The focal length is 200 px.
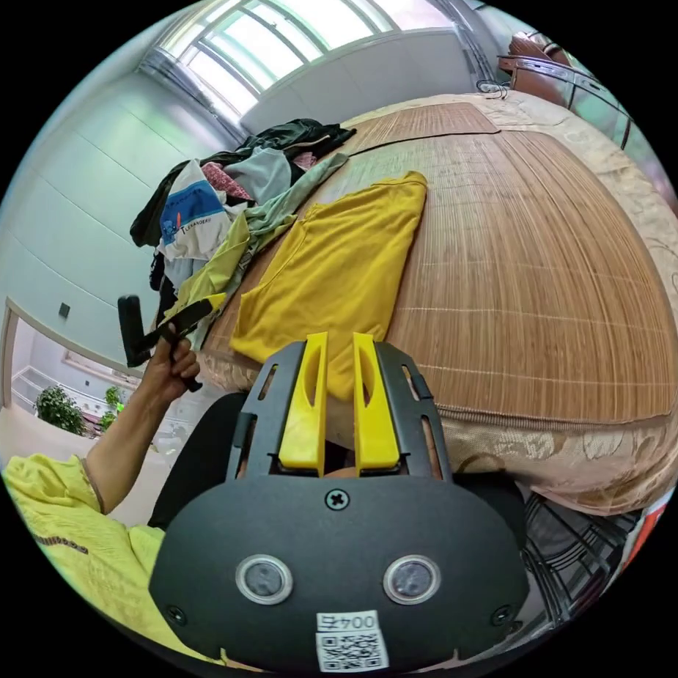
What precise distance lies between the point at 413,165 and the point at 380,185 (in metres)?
0.170

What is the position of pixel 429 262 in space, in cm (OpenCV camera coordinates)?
(13.9, -11.7, 28.3)

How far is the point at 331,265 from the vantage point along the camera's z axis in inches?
13.81

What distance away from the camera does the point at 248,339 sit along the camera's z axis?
1.297 ft

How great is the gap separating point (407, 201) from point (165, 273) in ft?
3.812

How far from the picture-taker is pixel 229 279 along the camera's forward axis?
0.551 m

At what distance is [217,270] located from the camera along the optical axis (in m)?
0.526

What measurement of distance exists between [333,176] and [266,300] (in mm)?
556

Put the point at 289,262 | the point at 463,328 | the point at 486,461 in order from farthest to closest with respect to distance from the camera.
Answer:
the point at 289,262 > the point at 463,328 > the point at 486,461

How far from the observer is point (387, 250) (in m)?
0.307

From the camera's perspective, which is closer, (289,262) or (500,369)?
(500,369)

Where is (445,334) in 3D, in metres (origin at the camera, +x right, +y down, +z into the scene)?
(0.130, -0.006, 0.231)

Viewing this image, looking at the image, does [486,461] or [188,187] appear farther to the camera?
[188,187]

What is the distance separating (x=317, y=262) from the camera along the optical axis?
1.245 feet

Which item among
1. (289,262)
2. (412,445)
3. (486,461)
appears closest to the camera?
(412,445)

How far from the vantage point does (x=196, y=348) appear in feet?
1.754

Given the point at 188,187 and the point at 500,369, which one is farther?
the point at 188,187

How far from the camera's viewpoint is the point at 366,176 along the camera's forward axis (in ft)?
1.632

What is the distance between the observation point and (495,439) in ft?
0.523

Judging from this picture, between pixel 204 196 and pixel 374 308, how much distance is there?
79.1 cm

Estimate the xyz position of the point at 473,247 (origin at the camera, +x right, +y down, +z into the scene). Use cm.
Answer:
(20.5, -14.1, 25.5)

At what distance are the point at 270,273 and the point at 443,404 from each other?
42.3 cm

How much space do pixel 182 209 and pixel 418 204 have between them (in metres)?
0.808
